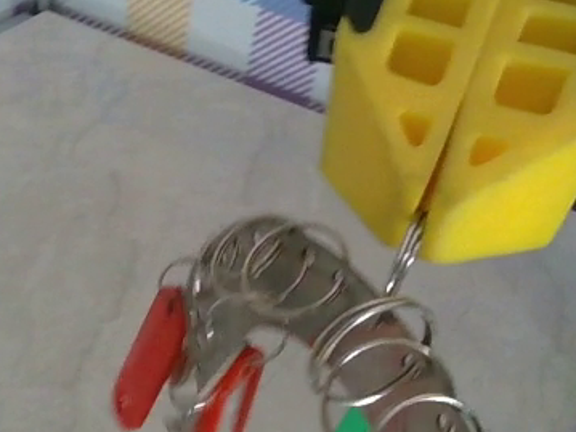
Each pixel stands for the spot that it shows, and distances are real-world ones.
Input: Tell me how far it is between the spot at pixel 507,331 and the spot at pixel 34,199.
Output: 0.421 m
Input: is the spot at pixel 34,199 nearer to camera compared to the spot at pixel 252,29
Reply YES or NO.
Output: YES
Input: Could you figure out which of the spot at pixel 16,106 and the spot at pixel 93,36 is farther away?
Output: the spot at pixel 93,36
